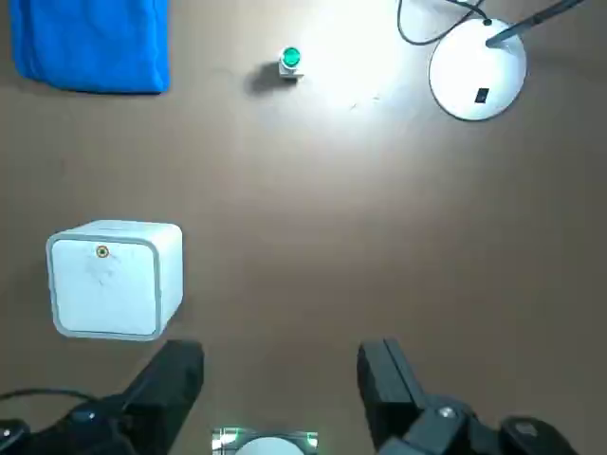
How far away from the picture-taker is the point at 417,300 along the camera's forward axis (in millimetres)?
626

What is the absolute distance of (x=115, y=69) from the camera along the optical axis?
1.652ft

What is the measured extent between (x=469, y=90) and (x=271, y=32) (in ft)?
0.985

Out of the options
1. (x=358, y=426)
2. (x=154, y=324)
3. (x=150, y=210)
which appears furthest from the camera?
(x=358, y=426)

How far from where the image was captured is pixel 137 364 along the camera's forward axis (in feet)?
2.128

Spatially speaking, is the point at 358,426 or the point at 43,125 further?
the point at 358,426

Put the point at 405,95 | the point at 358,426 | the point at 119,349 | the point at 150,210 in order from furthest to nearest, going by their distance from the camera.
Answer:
the point at 358,426 → the point at 119,349 → the point at 150,210 → the point at 405,95

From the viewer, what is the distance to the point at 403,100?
548 mm

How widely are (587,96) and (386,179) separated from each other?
325mm

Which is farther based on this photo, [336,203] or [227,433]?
[227,433]

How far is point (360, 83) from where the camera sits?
541mm

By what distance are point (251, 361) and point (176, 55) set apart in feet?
1.673

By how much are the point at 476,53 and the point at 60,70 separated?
0.584 metres

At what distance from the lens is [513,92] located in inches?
21.18

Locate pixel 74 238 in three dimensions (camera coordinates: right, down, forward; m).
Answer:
(-0.302, 0.009, 0.474)

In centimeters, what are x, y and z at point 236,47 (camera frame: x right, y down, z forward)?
(-10.1, -26.6, 52.8)

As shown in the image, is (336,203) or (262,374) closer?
(336,203)

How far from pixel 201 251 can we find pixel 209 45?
313mm

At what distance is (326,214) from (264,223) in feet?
0.332

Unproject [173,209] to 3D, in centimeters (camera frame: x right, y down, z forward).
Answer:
(-21.2, -3.6, 58.3)

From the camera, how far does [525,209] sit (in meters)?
0.590

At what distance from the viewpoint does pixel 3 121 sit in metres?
0.547

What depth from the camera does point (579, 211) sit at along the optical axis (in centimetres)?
59.2
